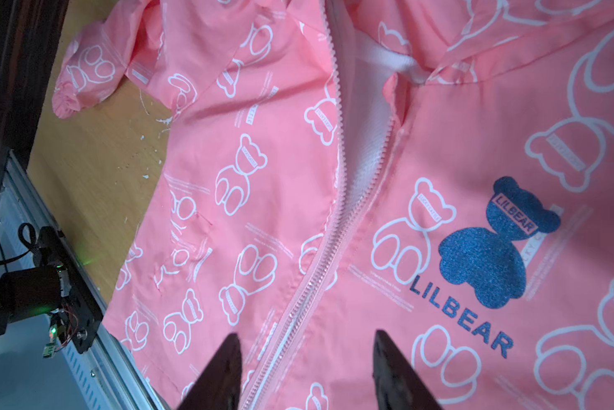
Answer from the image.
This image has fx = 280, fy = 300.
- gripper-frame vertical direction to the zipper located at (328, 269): down
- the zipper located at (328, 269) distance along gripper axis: 106 millimeters
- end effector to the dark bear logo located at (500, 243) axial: 70 millimeters
